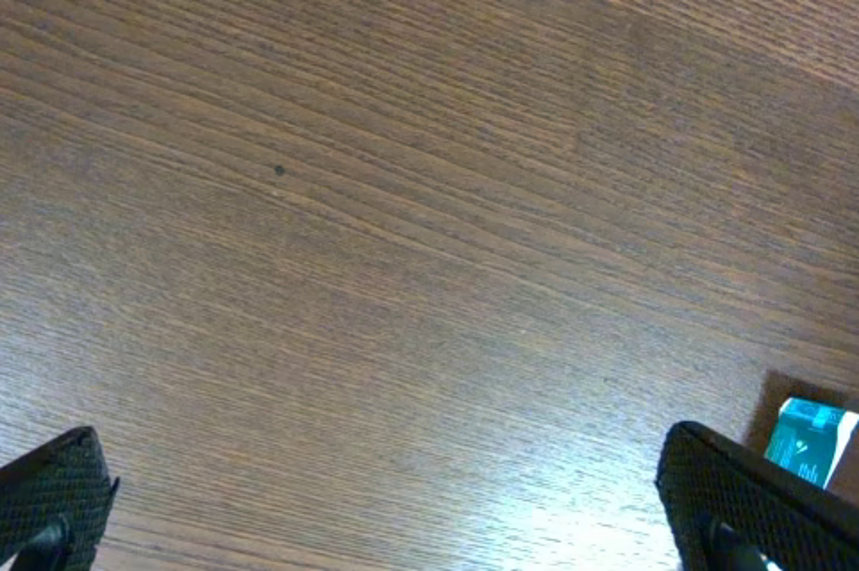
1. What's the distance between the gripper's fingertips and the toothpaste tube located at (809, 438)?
Distance is 22.1 centimetres.
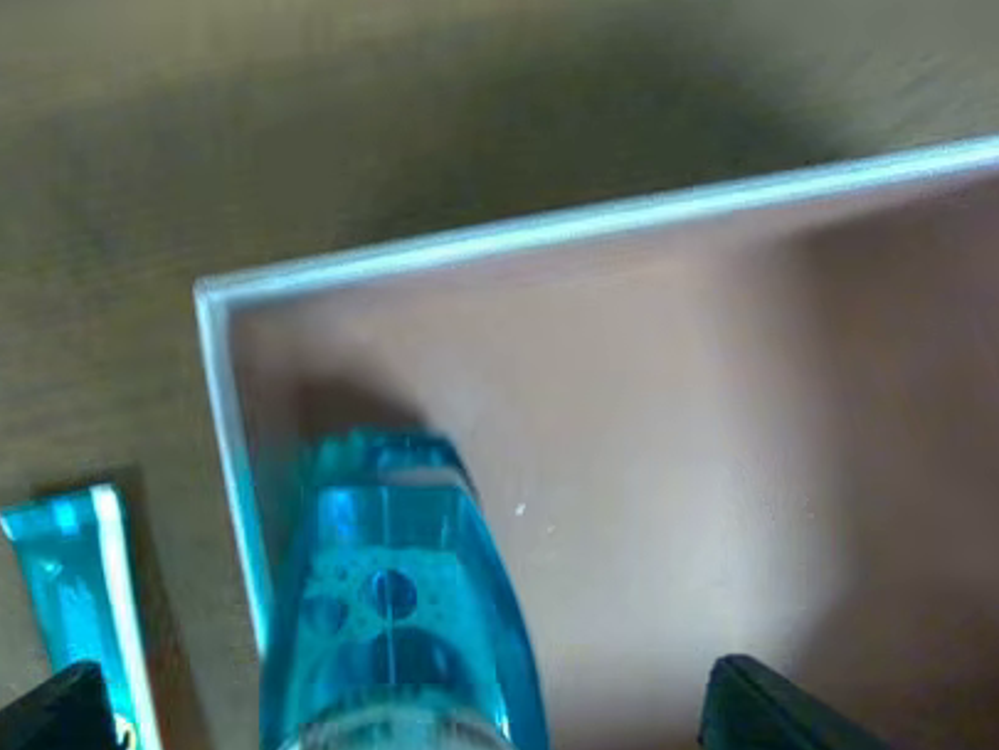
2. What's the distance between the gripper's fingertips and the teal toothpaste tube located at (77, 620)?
Distance is 16.6 centimetres.
